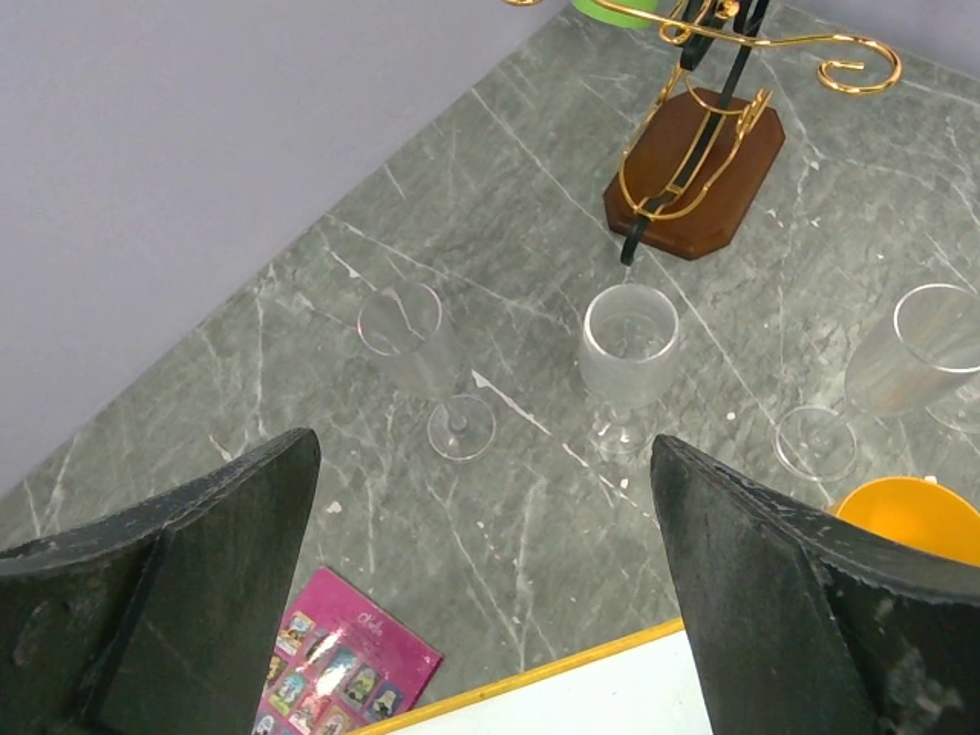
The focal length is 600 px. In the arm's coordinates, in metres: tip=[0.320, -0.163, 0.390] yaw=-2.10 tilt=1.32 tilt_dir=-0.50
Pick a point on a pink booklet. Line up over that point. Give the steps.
Pink booklet: pixel (348, 666)
Going straight down, the gripper lands at: (566, 593)
Gap right in the image ≈ -0.177 m
Gap up in the image ≈ -0.055 m
Image right, in the arm's axes = (cos(yaw), sin(yaw)) = (cos(-2.10), sin(-2.10)) = (-0.505, -0.863)
Image up, in the arm's axes = (-sin(yaw), cos(yaw)) = (0.863, -0.505)
Move = gap right × image right + gap up × image up = -0.177 × (-0.505, -0.863) + (-0.055) × (0.863, -0.505) = (0.042, 0.181) m
Goal = tip + move = (0.320, -0.163) + (0.042, 0.181) = (0.362, 0.018) m
Distance to move = √(0.042² + 0.181²) = 0.186 m
Already lined up (within 0.02 m)? 0.186 ≥ 0.02, so no
